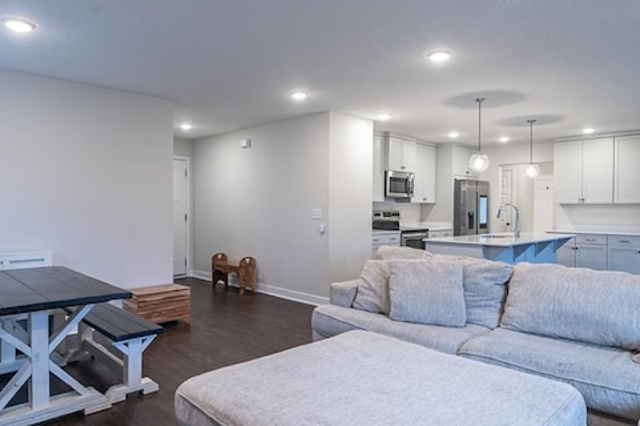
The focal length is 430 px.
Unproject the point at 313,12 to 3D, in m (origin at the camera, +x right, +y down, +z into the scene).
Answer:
(-0.04, -1.23, 2.62)

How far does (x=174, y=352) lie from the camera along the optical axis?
3.62 metres

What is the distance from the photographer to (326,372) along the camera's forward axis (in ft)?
6.30

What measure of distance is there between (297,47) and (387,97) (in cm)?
175

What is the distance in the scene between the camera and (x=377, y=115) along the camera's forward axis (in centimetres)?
558

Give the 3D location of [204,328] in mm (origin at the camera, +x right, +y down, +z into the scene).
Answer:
(-1192, 1179, 4340)

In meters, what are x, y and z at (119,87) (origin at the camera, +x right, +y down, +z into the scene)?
(-2.02, -1.26, 4.20)

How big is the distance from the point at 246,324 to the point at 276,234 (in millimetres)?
1705

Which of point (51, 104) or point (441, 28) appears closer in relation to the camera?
point (441, 28)

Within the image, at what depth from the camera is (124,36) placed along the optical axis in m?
2.95

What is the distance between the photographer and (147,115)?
4.56 meters

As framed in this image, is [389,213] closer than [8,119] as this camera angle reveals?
No

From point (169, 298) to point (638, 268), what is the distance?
6.49 meters

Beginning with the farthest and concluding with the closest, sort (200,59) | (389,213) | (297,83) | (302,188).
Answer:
(389,213) → (302,188) → (297,83) → (200,59)

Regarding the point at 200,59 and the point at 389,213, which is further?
the point at 389,213

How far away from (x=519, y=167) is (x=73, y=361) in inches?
305

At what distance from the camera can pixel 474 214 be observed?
25.9 feet

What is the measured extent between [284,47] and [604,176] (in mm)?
6095

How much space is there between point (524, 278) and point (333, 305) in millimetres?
1382

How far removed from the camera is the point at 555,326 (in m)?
2.64

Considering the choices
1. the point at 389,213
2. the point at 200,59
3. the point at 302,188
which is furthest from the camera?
the point at 389,213

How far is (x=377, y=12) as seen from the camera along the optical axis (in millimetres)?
2636

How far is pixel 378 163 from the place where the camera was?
22.3ft
